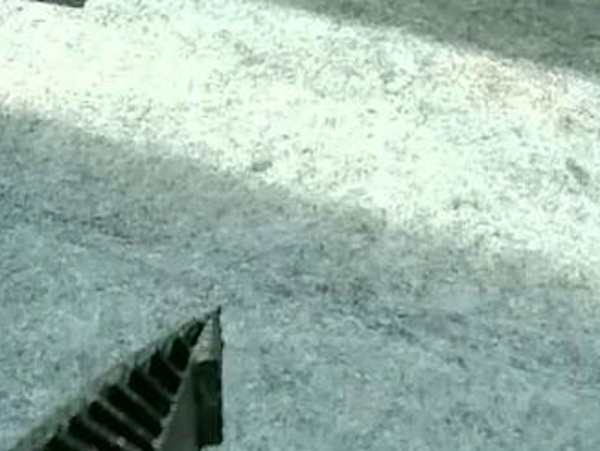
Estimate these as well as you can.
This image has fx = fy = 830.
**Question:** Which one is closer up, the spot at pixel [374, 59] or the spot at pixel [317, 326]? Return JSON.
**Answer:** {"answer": "spot at pixel [317, 326]"}

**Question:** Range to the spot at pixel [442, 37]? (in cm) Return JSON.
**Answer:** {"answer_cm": 29.0}

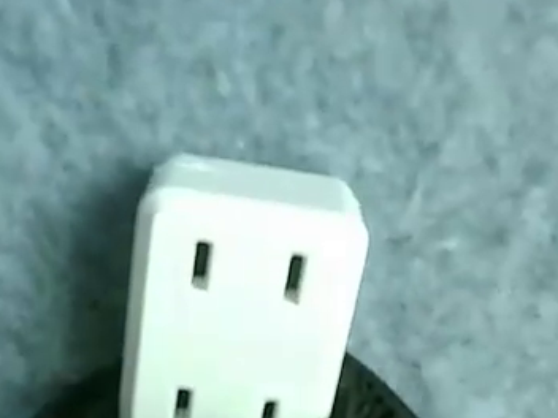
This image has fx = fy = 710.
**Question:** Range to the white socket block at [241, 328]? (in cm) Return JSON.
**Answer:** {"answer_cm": 9.3}

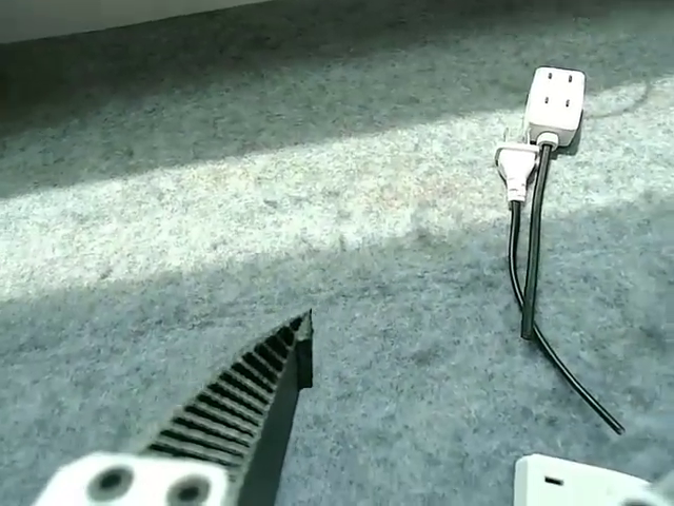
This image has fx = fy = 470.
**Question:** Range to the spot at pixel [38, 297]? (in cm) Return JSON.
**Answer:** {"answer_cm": 25.3}

